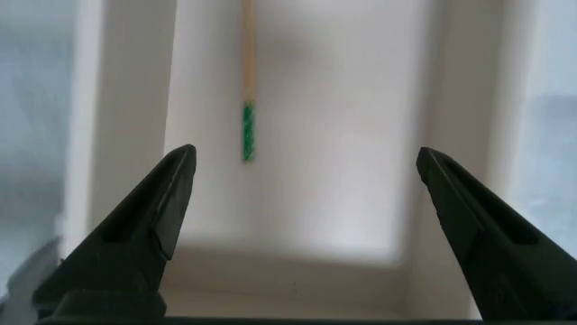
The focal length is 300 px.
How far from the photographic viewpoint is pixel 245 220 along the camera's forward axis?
1.288ft

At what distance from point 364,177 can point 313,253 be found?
4.77 inches

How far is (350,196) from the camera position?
1.279ft

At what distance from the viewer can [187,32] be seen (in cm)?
36.9

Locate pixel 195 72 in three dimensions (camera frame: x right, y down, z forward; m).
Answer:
(-0.118, -0.115, 0.377)

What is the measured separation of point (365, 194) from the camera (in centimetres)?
38.9

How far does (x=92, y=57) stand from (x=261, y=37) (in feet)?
0.659

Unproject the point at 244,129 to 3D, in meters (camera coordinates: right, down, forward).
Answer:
(-0.056, -0.043, 0.385)

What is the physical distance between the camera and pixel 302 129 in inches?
15.30

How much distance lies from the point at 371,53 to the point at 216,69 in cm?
19.8

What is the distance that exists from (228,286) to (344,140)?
24.8cm

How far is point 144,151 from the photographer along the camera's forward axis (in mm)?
329

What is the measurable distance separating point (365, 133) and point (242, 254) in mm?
228

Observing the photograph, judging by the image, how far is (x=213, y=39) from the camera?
1.220 feet

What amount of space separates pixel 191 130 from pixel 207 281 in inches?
7.88

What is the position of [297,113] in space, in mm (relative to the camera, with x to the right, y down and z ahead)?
(12, -65, 387)

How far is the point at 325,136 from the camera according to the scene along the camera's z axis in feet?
1.274

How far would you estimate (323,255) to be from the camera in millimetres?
393
